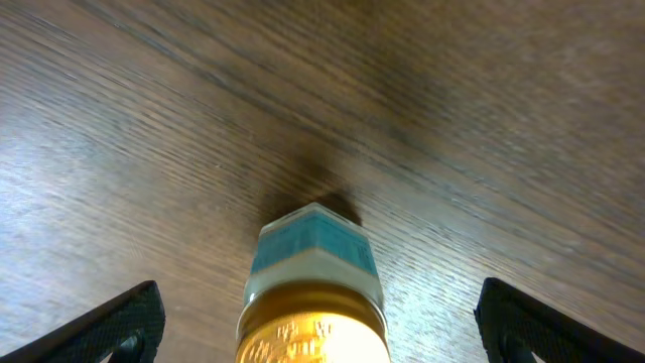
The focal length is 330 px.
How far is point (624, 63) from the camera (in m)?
0.103
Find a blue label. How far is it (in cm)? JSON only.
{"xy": [314, 231], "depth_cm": 9.8}
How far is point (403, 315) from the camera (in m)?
0.140
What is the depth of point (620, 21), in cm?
9.8
